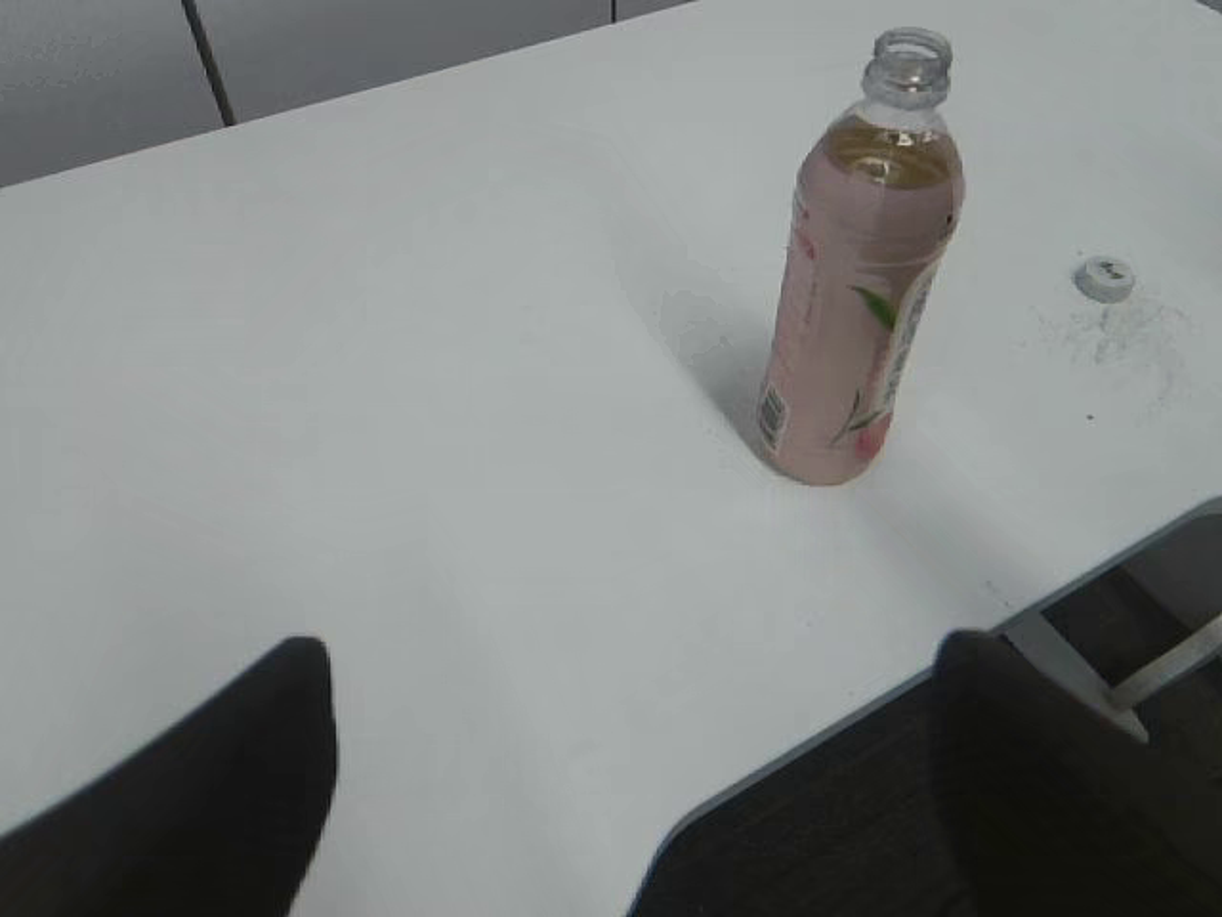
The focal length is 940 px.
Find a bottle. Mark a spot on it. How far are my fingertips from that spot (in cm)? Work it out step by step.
Where the fingertips would meet: pixel (632, 705), depth ≈ 12.0 cm
Bottle: pixel (881, 182), depth ≈ 33.2 cm
Ahead = object depth - fingertip depth = 33.2 - 12.0 = 21.2 cm
Right of the fingertips ≈ 9.2 cm
Down from the fingertips ≈ -12.2 cm
Straight-line distance = √(ahead² + right² + down²) = √(21.2² + 9.2² + (-12.2)²) = 26.1 cm
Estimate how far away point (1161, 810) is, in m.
0.079
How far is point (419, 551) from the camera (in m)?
0.411
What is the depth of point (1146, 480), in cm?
45.5
